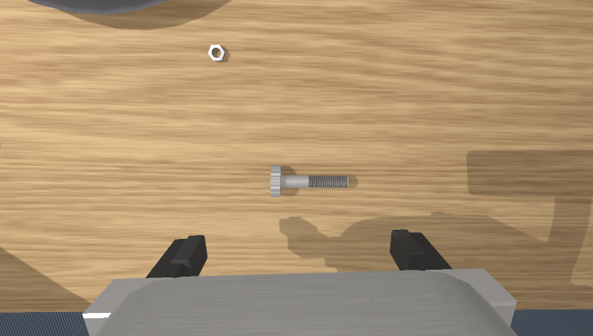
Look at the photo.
What's the camera's distance to the bolt at (303,181)?
1) 20.1cm
2) 9.7cm
3) 4.6cm
4) 2.2cm
Answer:
1)
What's the camera depth reading for the nut at (212,51)?
1) 12.3cm
2) 18.2cm
Answer:
2)
depth from camera for the spot at (387,7)
1) 81.9cm
2) 38.5cm
3) 18.1cm
4) 8.5cm
Answer:
3)
